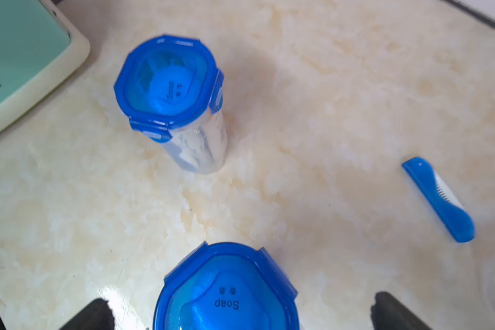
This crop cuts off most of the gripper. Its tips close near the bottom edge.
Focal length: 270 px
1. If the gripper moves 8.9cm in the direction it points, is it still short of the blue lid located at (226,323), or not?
no
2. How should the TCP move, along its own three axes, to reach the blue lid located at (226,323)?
The fingertips will meet the blue lid located at (226,323) after a gripper-frame move of 0.4in left, 2.5in down and 1.5in forward.
